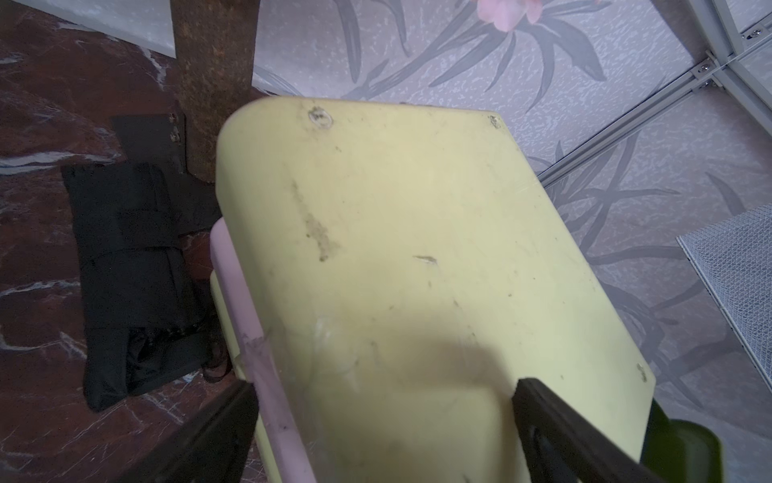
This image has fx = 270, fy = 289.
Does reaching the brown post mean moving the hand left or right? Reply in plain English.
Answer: From what I can see, left.
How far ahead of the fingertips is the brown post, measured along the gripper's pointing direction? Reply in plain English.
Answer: 15.0 centimetres from the fingertips.
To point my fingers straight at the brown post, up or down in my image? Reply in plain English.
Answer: I'd say up.
